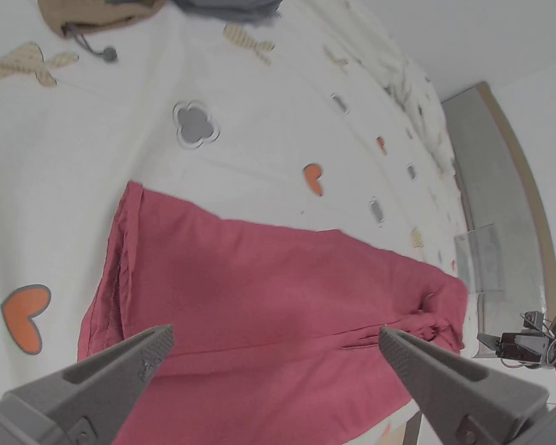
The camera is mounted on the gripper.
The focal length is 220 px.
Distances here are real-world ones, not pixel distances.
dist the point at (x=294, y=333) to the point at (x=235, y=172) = 5.8 inches.
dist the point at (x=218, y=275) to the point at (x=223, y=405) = 3.8 inches.
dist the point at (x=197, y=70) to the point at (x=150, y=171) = 5.0 inches.
